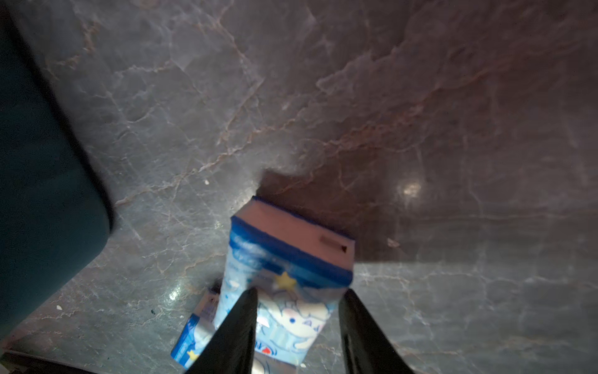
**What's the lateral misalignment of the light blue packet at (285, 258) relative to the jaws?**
About 0.004 metres left.

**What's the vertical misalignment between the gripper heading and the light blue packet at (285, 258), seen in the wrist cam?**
A correction of 0.026 metres up.

